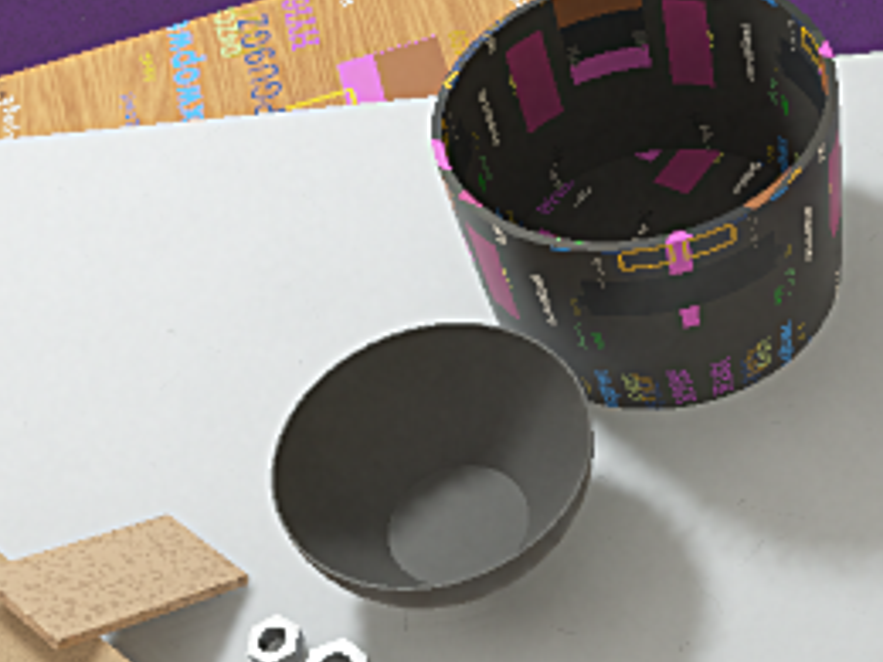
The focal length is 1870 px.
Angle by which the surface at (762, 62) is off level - 88°
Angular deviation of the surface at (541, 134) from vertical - 3°
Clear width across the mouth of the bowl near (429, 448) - 10.4 cm
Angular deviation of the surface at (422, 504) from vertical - 89°
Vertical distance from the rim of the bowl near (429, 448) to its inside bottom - 4.3 cm
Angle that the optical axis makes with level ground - 48°
